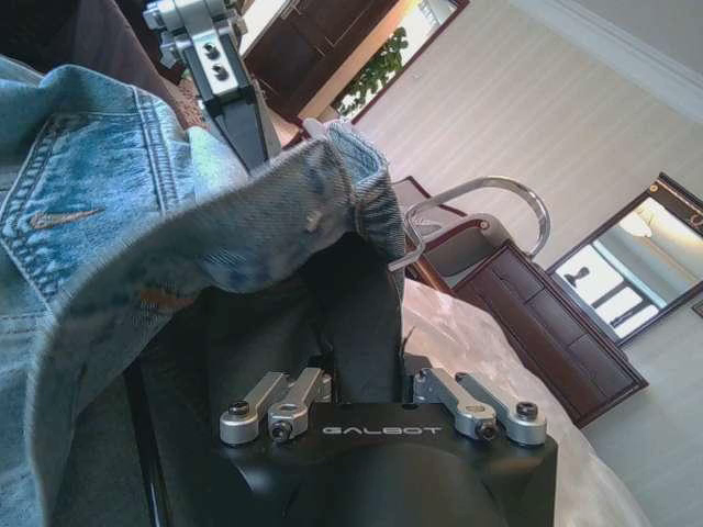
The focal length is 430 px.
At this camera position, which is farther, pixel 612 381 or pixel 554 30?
pixel 554 30

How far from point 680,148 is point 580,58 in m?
1.050

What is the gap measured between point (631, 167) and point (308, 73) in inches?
128.04

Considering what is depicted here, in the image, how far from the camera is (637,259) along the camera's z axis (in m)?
2.869

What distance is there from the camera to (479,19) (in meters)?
3.891

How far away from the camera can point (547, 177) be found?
3.321m

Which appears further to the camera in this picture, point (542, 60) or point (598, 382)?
point (542, 60)

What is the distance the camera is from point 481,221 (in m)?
2.767

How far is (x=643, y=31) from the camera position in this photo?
2995mm

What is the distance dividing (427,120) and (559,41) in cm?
120.7

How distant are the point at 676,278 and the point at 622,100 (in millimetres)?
1366

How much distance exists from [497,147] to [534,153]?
0.308 meters

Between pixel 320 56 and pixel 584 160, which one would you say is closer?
pixel 584 160

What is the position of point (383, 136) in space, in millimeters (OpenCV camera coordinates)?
(362, -1267, 4198)

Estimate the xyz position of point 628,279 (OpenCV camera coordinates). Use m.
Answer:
(1.905, 0.090, 2.877)

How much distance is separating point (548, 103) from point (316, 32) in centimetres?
242.7

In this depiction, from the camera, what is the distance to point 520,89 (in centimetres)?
357.2

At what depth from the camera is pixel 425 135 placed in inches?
156.10

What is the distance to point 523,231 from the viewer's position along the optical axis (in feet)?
10.985

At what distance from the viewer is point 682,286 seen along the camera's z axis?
2.716 meters

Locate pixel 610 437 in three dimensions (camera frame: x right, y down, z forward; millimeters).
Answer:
(1728, 1127, 2791)
